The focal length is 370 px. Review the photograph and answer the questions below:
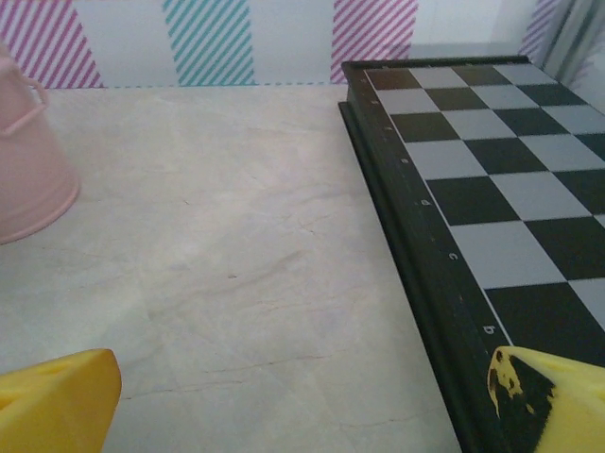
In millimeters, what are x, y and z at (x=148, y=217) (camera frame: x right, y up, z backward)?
(-104, 7, -258)

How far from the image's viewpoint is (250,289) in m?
0.216

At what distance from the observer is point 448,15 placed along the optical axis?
1.287 ft

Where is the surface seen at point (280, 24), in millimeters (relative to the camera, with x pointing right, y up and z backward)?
(-19, 217, -392)

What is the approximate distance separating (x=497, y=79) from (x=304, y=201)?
20.7 cm

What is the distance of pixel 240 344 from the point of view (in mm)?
191

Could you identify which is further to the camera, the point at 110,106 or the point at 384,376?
the point at 110,106

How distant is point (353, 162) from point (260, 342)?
17.1 centimetres

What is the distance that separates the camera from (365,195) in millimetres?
274

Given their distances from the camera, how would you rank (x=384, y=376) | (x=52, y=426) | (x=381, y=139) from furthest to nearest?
(x=381, y=139) → (x=384, y=376) → (x=52, y=426)

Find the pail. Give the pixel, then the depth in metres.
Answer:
(28, 170), 0.228 metres

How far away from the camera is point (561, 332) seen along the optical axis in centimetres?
15.0

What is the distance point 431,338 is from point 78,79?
45.1 cm

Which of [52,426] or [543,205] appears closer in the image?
[52,426]

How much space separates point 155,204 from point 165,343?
0.114m

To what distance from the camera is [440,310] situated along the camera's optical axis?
0.175m

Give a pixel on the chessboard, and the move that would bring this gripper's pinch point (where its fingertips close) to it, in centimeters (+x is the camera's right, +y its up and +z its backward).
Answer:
(473, 189), offset (10.1, 5.8, -12.3)

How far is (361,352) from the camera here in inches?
7.40

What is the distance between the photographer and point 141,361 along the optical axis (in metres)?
0.184
